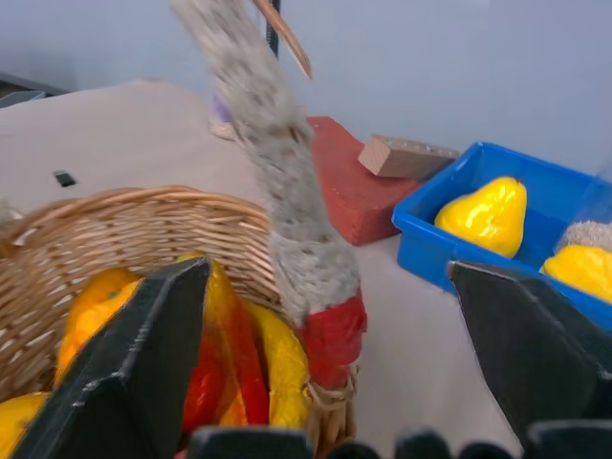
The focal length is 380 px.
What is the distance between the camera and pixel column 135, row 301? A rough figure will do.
7 cm
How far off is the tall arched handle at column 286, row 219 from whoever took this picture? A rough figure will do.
8 cm
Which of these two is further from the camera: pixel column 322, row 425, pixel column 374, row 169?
Pixel column 374, row 169
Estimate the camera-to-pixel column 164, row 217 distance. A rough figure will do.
23 cm
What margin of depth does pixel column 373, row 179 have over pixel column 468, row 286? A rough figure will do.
32 cm
